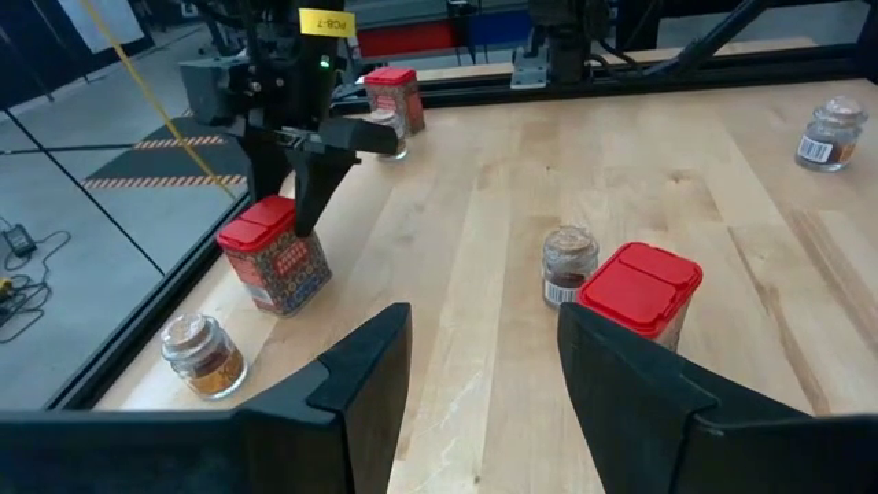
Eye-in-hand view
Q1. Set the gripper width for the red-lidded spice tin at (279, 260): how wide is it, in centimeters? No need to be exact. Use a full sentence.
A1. The estimated width of the red-lidded spice tin at (279, 260) is 7 cm.

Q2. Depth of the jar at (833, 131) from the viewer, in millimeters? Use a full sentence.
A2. Measured from the camera, the jar at (833, 131) is 402 mm away.

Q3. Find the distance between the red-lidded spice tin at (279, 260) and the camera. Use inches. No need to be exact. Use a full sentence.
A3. The distance from the camera to the red-lidded spice tin at (279, 260) is 14 in.

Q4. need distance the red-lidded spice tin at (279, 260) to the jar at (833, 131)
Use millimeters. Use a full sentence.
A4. The red-lidded spice tin at (279, 260) and the jar at (833, 131) are 504 mm apart.

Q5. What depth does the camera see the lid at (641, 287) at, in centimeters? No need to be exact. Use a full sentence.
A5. In camera coordinates, the lid at (641, 287) has a depth of 24 cm.

